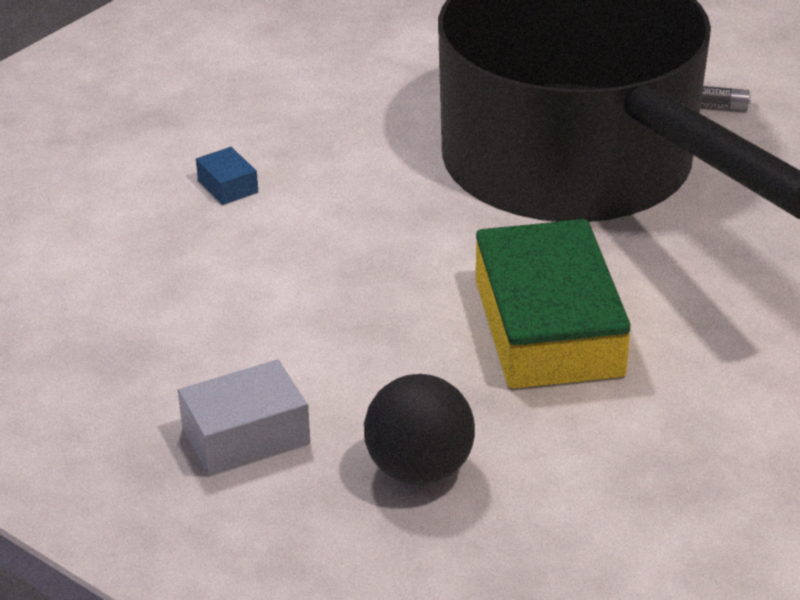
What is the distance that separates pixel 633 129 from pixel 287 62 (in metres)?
0.304

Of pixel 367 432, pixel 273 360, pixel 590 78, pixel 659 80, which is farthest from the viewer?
pixel 590 78

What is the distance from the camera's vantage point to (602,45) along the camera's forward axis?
1.164m

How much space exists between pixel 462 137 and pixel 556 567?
1.092 ft

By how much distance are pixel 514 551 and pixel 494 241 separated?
21.2 centimetres

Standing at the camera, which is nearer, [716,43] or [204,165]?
[204,165]

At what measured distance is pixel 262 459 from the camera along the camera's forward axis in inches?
35.26

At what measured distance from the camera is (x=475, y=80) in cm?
103.0

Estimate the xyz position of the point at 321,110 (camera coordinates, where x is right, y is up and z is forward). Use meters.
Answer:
(-0.054, 0.130, 1.172)

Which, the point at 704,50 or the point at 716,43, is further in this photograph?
the point at 716,43

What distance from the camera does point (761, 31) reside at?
4.105 feet

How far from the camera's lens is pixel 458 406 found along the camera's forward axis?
2.801 ft

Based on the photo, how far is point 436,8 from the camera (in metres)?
1.286

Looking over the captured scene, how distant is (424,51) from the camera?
123.4cm

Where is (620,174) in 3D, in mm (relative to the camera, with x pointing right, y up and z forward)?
(135, 77, 1044)

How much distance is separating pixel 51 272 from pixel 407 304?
0.217m

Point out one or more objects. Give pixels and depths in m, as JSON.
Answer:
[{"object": "ball", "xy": [419, 429], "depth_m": 0.842}, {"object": "block", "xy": [244, 417], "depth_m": 0.879}]

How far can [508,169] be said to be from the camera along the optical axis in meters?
1.052
